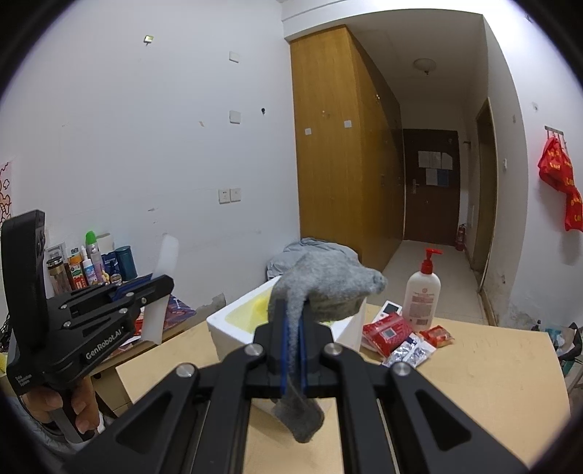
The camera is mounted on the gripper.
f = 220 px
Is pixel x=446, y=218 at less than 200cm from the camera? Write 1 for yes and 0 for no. 0
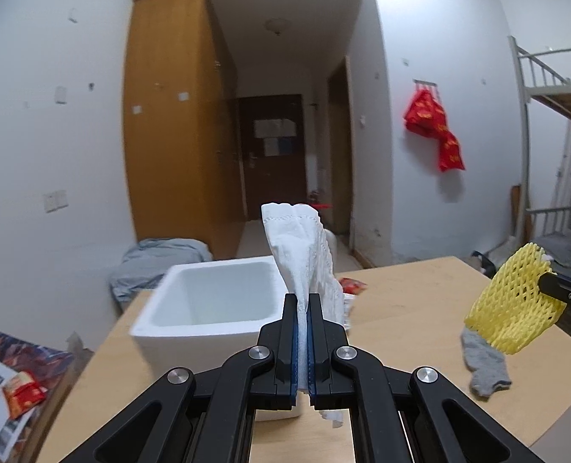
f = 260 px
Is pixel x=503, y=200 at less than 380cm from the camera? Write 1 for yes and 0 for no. 1
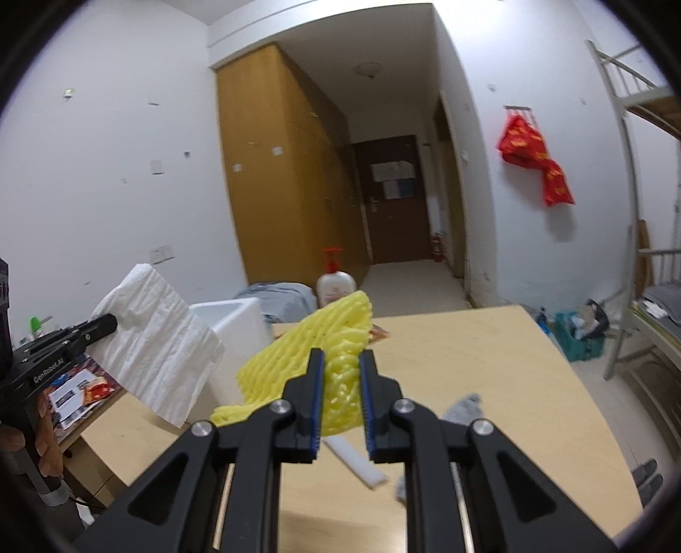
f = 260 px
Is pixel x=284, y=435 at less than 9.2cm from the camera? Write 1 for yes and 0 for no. 1
